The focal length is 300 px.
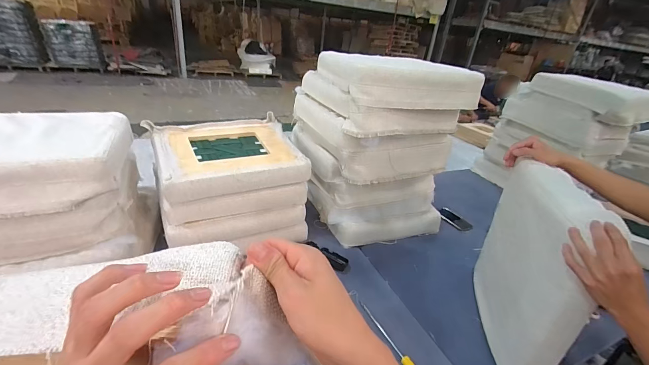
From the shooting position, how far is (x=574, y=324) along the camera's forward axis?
1.960ft

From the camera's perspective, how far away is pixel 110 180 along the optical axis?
74.9 cm

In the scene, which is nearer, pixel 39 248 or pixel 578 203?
pixel 578 203

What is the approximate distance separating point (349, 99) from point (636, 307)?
2.501 feet

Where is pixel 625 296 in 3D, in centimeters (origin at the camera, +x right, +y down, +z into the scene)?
(50.1, 19.0, 50.3)

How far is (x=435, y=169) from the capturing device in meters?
1.192

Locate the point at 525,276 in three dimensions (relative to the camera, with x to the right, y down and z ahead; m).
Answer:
(0.471, 0.219, 0.706)

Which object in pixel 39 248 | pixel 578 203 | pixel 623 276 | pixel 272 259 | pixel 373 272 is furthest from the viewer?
pixel 373 272

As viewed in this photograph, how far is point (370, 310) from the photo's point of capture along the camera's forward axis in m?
0.889

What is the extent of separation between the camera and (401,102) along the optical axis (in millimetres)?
917

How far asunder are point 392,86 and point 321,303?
76.5cm

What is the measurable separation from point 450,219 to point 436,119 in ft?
1.878

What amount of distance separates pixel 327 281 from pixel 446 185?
6.112 ft

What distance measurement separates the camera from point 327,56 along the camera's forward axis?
1156mm

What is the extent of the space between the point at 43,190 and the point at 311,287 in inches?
29.69

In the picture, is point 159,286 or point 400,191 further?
point 400,191

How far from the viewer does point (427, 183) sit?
1.279m

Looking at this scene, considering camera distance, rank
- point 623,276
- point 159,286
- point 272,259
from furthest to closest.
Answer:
point 623,276, point 272,259, point 159,286

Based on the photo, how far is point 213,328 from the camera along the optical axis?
0.742 feet

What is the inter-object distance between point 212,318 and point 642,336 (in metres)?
0.709

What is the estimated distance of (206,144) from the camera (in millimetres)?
1066

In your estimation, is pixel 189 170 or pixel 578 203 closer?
pixel 578 203

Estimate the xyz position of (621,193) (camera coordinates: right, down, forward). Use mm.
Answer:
(868, 33, 883)
